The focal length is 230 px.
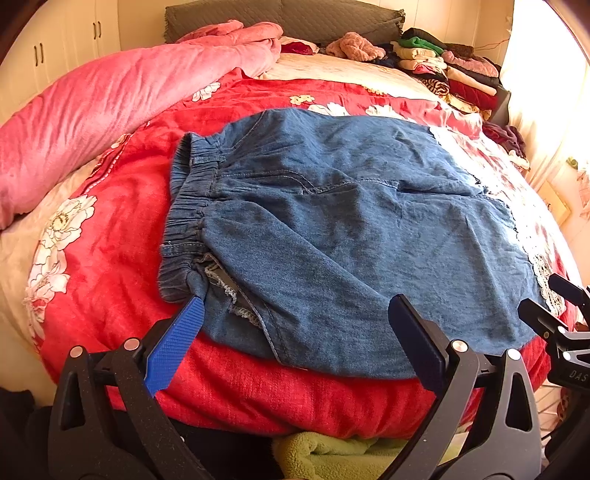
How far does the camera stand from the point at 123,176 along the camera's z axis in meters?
0.24

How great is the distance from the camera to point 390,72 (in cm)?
106.6

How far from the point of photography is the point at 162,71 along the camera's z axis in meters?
0.33

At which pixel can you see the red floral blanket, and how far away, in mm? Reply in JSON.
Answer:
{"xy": [110, 206], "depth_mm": 201}

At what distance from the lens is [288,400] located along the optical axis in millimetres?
114

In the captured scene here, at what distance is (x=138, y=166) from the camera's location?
262 mm

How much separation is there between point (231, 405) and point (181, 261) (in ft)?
0.34

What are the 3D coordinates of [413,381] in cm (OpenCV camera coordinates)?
(8.8, 10.8, 12.6)

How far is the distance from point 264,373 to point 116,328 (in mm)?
110

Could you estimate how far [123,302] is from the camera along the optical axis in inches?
5.39

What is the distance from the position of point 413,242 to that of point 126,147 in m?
0.41

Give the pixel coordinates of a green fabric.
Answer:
(332,454)

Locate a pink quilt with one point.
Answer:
(110,92)

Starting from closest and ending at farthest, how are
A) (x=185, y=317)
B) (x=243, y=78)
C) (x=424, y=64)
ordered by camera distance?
1. (x=185, y=317)
2. (x=243, y=78)
3. (x=424, y=64)

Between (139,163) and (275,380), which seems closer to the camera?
(275,380)

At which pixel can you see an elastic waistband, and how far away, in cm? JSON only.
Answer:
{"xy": [184, 218], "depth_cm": 16.9}

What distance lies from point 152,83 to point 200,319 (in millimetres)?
486

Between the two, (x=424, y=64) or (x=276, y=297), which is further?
(x=424, y=64)

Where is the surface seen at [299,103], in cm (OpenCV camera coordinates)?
(0.8, -22.7, 34.2)

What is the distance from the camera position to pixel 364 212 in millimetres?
187

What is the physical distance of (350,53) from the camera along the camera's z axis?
1.20 meters
